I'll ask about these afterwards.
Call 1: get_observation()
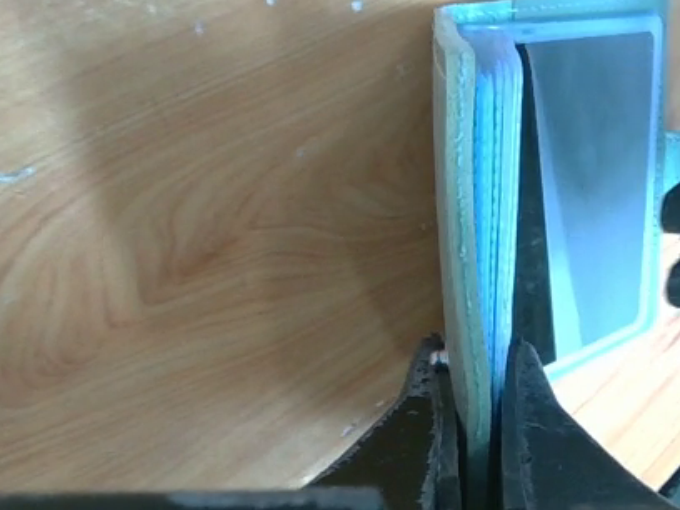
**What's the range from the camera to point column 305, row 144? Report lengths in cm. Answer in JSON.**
{"answer_cm": 14.6}

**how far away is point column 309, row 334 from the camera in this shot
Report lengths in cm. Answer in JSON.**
{"answer_cm": 15.6}

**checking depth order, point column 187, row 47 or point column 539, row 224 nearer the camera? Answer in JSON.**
{"answer": "point column 187, row 47"}

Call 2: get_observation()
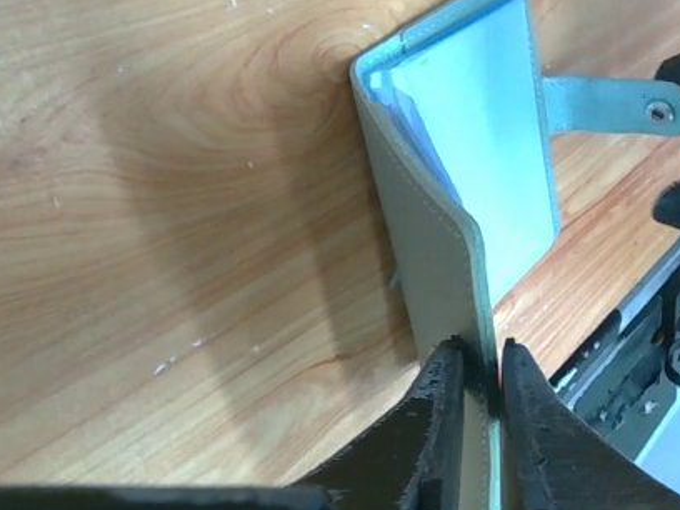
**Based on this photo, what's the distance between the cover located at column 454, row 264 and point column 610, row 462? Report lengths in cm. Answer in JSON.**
{"answer_cm": 6.3}

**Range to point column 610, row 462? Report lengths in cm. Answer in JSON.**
{"answer_cm": 8.2}

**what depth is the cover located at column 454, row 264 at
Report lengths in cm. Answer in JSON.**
{"answer_cm": 13.9}

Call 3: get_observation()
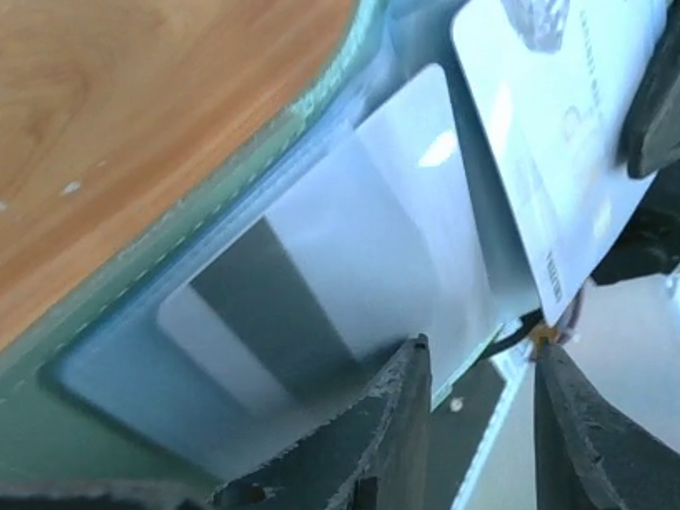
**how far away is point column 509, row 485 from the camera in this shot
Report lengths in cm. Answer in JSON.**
{"answer_cm": 46.5}

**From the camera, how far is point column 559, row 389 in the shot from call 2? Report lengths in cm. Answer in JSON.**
{"answer_cm": 32.0}

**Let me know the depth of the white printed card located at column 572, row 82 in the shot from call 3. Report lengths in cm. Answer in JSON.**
{"answer_cm": 13.8}

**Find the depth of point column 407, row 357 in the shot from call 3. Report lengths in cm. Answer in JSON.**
{"answer_cm": 12.9}

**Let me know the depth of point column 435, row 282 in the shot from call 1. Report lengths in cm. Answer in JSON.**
{"answer_cm": 17.2}

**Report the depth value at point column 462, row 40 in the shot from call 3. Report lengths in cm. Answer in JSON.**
{"answer_cm": 11.4}

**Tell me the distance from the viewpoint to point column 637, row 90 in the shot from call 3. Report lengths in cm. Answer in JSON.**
{"answer_cm": 15.7}

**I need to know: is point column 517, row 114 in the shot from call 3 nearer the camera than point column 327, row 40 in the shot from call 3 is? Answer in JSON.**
{"answer": true}

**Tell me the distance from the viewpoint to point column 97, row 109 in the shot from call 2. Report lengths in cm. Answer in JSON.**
{"answer_cm": 14.7}

